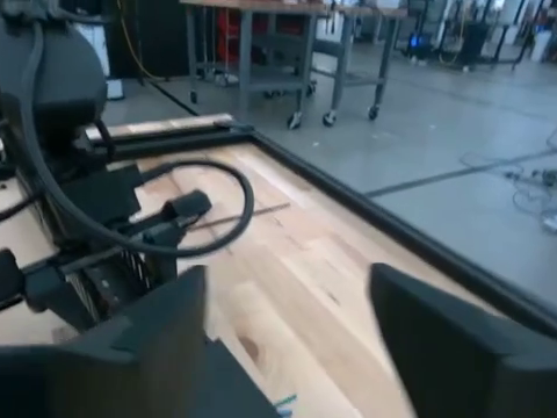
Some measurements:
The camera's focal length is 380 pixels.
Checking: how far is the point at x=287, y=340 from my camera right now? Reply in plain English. The distance between the lens and the point at x=287, y=340 is 31.1 centimeters.
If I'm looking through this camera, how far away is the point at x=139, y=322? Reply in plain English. Measured from the camera, the point at x=139, y=322 is 6.6 centimeters away.
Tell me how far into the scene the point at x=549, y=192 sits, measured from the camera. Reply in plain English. The point at x=549, y=192 sits 231.3 centimeters from the camera.
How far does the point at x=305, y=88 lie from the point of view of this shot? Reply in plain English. From the lens, the point at x=305, y=88 is about 282.9 centimeters away.
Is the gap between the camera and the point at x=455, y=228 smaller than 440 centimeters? Yes
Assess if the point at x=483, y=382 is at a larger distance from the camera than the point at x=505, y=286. No
